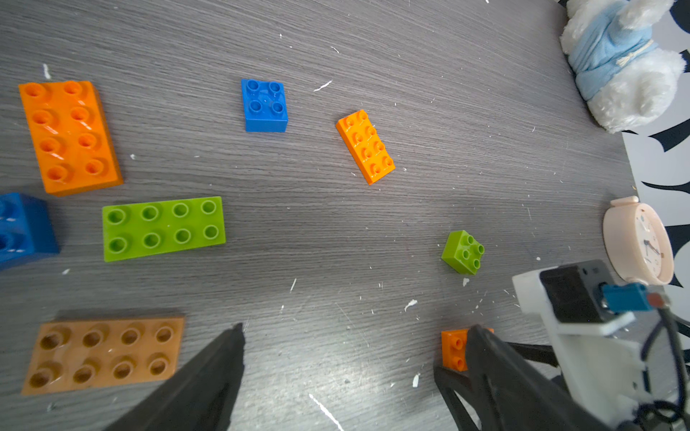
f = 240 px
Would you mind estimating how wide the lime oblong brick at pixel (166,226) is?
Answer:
0.031 m
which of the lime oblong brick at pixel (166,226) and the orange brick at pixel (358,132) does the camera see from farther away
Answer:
The orange brick
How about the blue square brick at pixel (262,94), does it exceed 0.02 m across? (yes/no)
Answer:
Yes
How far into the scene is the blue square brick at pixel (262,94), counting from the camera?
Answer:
0.188 m
